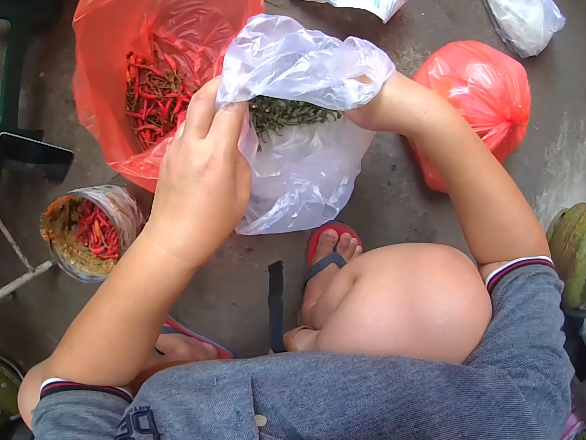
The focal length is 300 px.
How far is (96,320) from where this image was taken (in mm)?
191

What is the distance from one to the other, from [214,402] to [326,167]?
240 mm

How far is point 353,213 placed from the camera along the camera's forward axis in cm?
54.5

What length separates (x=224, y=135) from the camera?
7.53 inches

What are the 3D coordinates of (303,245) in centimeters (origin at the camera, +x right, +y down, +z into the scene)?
(2.1, 4.7, 55.1)

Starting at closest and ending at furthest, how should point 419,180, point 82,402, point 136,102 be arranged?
1. point 82,402
2. point 136,102
3. point 419,180

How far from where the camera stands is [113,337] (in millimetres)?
190

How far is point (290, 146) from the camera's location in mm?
392

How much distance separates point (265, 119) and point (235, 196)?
9.08 inches

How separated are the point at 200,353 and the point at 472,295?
523 mm

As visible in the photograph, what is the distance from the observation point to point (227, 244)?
1.800 feet

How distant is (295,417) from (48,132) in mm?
625

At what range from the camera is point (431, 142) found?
236mm

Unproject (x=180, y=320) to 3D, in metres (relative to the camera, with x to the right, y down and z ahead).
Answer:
(-0.240, 0.227, 0.604)

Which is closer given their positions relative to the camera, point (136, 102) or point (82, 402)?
point (82, 402)

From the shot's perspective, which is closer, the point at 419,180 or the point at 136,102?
the point at 136,102

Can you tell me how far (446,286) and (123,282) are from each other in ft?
0.817

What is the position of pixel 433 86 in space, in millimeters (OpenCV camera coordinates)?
(218, -187, 376)

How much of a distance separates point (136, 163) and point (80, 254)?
0.242 meters

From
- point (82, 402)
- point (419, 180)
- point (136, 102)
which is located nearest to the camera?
point (82, 402)

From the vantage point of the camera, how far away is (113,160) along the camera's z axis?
255mm

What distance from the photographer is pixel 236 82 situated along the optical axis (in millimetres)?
190
